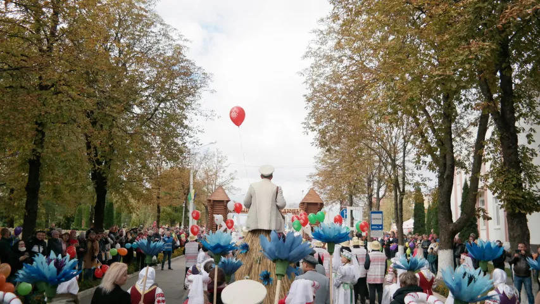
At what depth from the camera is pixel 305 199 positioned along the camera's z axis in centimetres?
4609

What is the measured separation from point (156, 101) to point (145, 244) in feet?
63.7

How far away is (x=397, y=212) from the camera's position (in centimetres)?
3056

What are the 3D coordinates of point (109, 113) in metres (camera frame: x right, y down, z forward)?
(-6.09, -1.45, 19.20)

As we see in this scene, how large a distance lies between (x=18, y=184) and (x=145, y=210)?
43.3m

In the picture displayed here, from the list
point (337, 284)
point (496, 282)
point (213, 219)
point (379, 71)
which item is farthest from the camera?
point (213, 219)

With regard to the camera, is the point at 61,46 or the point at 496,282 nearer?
the point at 496,282

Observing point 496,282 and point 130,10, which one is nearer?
point 496,282

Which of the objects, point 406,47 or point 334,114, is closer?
point 406,47

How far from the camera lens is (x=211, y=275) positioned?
24.0 ft

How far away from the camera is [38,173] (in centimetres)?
1584

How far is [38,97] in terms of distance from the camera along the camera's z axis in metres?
14.2

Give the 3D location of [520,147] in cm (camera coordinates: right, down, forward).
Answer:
(879, -17, 1777)

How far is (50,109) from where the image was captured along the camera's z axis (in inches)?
554

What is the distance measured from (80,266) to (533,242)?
22094 millimetres

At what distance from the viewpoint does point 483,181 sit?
16359mm

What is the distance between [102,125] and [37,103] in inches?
313

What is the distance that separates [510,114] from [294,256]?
476 inches

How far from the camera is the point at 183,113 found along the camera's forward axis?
26.9 metres

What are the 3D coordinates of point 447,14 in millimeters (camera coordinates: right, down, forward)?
(4908, -3812, 14031)

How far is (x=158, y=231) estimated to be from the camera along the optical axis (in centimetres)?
2867

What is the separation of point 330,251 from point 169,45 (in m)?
22.5

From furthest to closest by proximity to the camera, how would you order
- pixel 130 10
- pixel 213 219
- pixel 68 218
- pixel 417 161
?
1. pixel 68 218
2. pixel 213 219
3. pixel 130 10
4. pixel 417 161
